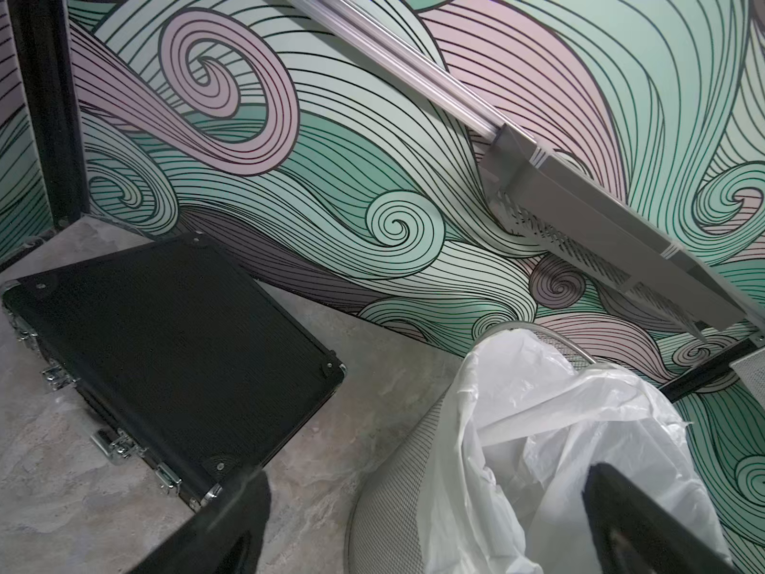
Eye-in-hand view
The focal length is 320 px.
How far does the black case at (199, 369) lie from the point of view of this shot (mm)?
about 355 mm

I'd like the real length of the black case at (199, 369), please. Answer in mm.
about 301 mm

